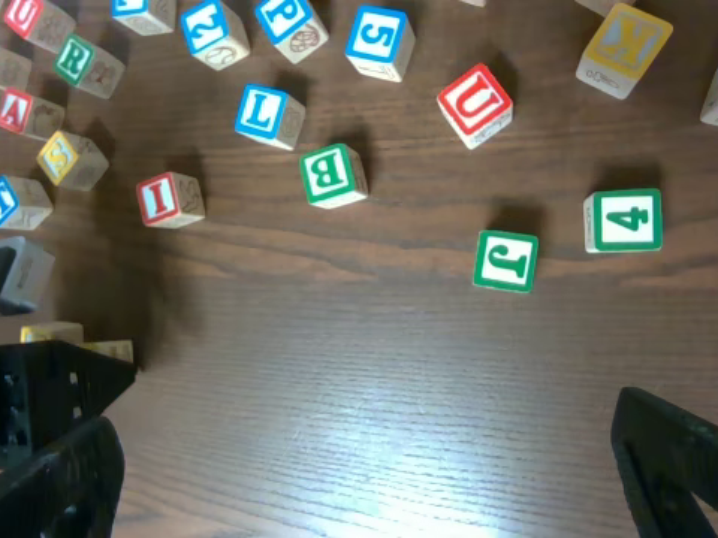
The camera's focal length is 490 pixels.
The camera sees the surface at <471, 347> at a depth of 292 mm.
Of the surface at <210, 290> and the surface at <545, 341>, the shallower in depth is the surface at <545, 341>.
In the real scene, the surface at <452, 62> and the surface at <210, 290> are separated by 221 mm, point to point.
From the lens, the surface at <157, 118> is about 356 mm away.
